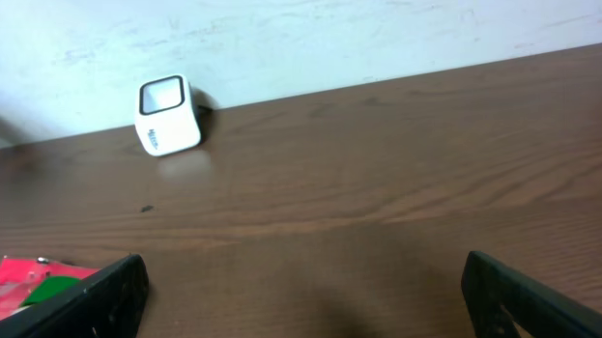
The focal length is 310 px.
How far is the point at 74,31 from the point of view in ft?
1.721

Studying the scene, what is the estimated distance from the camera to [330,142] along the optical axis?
0.433 metres

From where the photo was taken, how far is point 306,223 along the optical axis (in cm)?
31.9

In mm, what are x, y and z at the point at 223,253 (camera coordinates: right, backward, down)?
(-76, -307, 83)

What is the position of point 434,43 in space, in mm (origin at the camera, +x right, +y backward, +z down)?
(228, -534, -214)

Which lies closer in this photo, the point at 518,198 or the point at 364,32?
the point at 518,198

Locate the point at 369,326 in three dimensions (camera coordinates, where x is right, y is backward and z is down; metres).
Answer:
(0.049, -0.225, 0.114)

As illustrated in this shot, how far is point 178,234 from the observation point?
342mm

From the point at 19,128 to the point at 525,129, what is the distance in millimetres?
882

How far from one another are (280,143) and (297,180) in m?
0.096

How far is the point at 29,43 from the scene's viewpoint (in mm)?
536

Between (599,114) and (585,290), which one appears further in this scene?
(599,114)

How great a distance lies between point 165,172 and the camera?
1.481 ft

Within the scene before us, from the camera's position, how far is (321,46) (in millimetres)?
538

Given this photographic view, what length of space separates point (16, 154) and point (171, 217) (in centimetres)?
48.2

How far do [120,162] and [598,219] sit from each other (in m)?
0.595

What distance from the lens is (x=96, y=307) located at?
0.070m

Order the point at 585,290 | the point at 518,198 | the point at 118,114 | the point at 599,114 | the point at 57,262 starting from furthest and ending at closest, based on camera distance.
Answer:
the point at 118,114 > the point at 599,114 > the point at 57,262 > the point at 518,198 > the point at 585,290

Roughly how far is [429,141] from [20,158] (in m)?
0.722

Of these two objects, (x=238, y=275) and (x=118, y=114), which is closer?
(x=238, y=275)

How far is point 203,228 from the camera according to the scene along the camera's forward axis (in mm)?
341

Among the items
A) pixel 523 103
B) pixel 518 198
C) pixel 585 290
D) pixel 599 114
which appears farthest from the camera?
pixel 523 103

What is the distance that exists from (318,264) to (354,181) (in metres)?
0.117
